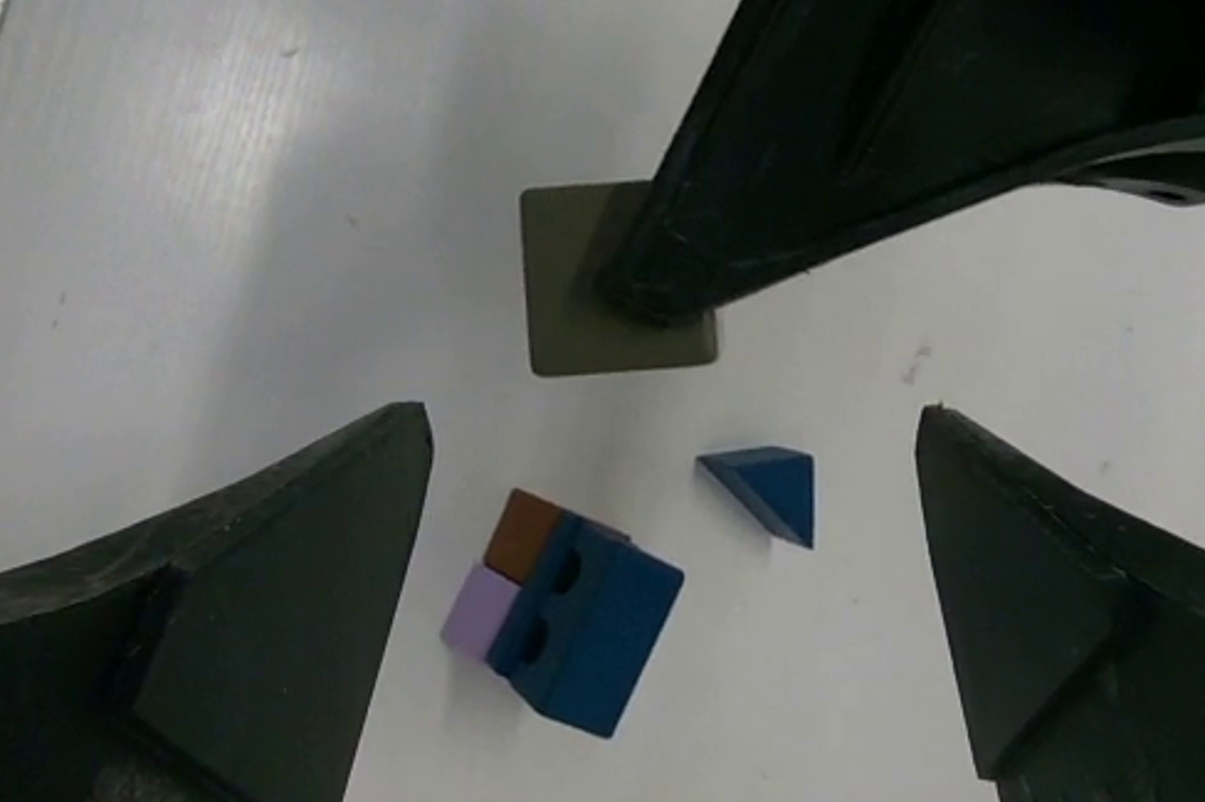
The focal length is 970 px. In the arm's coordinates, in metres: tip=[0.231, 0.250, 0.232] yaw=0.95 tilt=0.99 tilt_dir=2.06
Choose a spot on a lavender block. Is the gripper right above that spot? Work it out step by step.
Lavender block: at (482, 600)
Where the gripper would land: (333, 344)
Gap right in the image ≈ 0.049 m
Gap up in the image ≈ -0.094 m
Image right, in the arm's axes = (cos(yaw), sin(yaw)) = (cos(0.95), sin(0.95)) = (0.582, 0.813)
Image up, in the arm's axes = (-sin(yaw), cos(yaw)) = (-0.813, 0.582)
Move = gap right × image right + gap up × image up = 0.049 × (0.582, 0.813) + (-0.094) × (-0.813, 0.582) = (0.105, -0.015) m
Goal = tip + move = (0.231, 0.250) + (0.105, -0.015) = (0.336, 0.235) m
Length of the move = √(0.105² + (-0.015)²) = 0.106 m
Lined up (within 0.02 m)? 0.106 ≥ 0.02, so no
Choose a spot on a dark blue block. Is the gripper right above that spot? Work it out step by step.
Dark blue block: at (588, 645)
Where the gripper would land: (333, 344)
Gap right in the image ≈ 0.063 m
Gap up in the image ≈ -0.095 m
Image right, in the arm's axes = (cos(yaw), sin(yaw)) = (cos(0.95), sin(0.95)) = (0.582, 0.813)
Image up, in the arm's axes = (-sin(yaw), cos(yaw)) = (-0.813, 0.582)
Move = gap right × image right + gap up × image up = 0.063 × (0.582, 0.813) + (-0.095) × (-0.813, 0.582) = (0.114, -0.004) m
Goal = tip + move = (0.231, 0.250) + (0.114, -0.004) = (0.345, 0.246) m
Length of the move = √(0.114² + (-0.004)²) = 0.114 m
Lined up (within 0.02 m)? 0.114 ≥ 0.02, so no
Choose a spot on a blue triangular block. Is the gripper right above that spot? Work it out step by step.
Blue triangular block: at (769, 482)
Where the gripper would land: (333, 344)
Gap right in the image ≈ 0.163 m
Gap up in the image ≈ -0.060 m
Image right, in the arm's axes = (cos(yaw), sin(yaw)) = (cos(0.95), sin(0.95)) = (0.582, 0.813)
Image up, in the arm's axes = (-sin(yaw), cos(yaw)) = (-0.813, 0.582)
Move = gap right × image right + gap up × image up = 0.163 × (0.582, 0.813) + (-0.060) × (-0.813, 0.582) = (0.144, 0.098) m
Goal = tip + move = (0.231, 0.250) + (0.144, 0.098) = (0.375, 0.348) m
Length of the move = √(0.144² + 0.098²) = 0.174 m
Lined up (within 0.02 m)? 0.174 ≥ 0.02, so no
